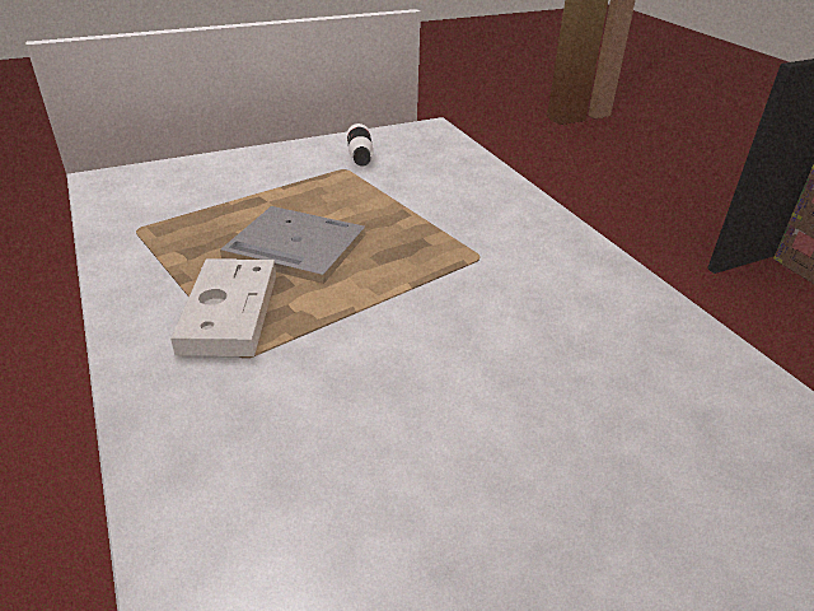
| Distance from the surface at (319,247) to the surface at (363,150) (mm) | 288 |
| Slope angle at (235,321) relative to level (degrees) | 0 |
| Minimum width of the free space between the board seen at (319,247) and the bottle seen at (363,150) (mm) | 196 |
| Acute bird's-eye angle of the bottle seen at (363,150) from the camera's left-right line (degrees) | 83 |
